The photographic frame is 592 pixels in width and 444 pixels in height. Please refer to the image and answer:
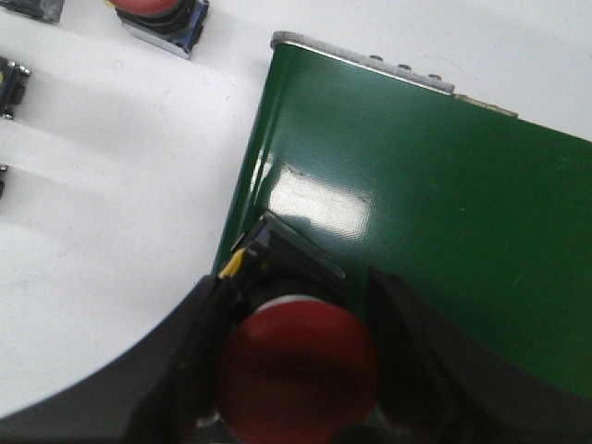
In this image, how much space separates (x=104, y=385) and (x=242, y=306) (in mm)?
60

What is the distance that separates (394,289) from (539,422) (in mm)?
53

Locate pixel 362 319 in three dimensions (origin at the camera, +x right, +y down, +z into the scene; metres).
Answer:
(0.029, 0.052, 0.201)

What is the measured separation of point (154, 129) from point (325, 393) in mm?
196

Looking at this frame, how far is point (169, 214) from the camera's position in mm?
259

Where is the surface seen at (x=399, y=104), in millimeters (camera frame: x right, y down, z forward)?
(44, -42, 197)

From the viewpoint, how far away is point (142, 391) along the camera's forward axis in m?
0.067

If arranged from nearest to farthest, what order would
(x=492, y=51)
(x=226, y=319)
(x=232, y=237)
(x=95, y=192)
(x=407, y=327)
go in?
(x=407, y=327), (x=226, y=319), (x=232, y=237), (x=95, y=192), (x=492, y=51)

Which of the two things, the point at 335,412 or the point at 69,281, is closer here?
the point at 335,412

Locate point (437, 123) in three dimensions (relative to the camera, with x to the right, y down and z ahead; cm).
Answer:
(6.2, -3.4, 20.0)

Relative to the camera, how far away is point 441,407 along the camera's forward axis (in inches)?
3.00

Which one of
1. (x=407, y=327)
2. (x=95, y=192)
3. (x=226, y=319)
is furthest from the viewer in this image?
(x=95, y=192)

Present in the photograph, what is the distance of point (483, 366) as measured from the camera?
0.077 metres

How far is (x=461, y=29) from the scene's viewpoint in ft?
0.890

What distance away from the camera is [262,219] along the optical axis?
0.492 ft

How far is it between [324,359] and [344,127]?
0.384 ft

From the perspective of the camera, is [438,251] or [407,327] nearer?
[407,327]

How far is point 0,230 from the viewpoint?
250mm

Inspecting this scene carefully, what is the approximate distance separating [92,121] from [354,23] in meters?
0.158

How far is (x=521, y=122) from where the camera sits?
203 mm

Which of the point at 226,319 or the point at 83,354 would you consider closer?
the point at 226,319

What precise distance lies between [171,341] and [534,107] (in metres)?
0.270

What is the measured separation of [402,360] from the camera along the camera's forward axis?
0.095m
